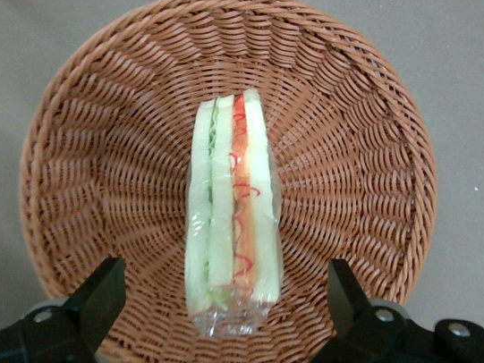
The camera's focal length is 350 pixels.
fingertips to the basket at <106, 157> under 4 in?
No.
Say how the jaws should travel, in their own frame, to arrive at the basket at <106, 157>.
4.3 in to the left / 1.1 in up / 4.9 in forward.
